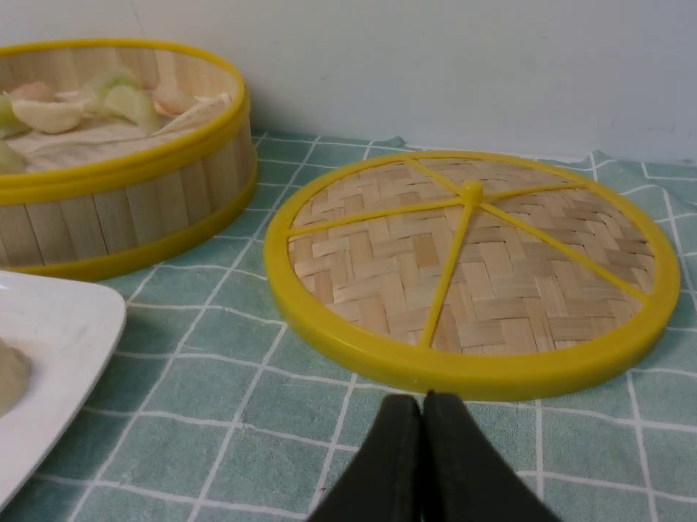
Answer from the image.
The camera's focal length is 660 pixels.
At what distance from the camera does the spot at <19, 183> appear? 377 mm
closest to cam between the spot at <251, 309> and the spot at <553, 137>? the spot at <251, 309>
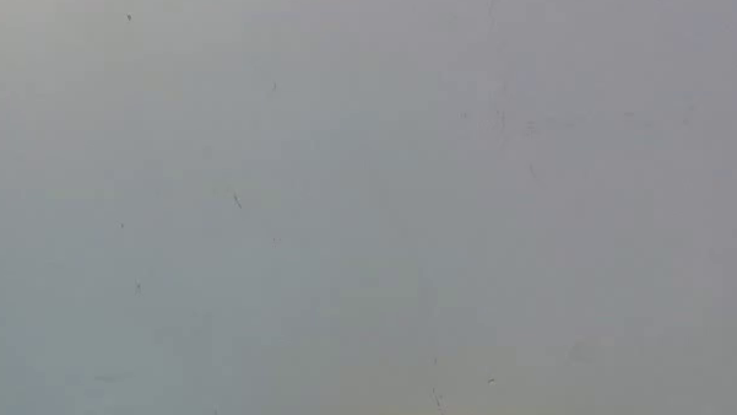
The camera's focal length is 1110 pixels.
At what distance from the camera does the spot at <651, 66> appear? 591 mm
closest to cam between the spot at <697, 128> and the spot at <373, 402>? the spot at <697, 128>
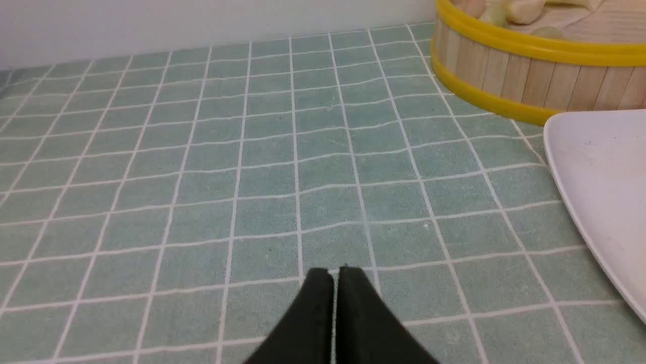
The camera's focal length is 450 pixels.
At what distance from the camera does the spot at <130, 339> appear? 265 mm
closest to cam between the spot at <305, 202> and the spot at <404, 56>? the spot at <305, 202>
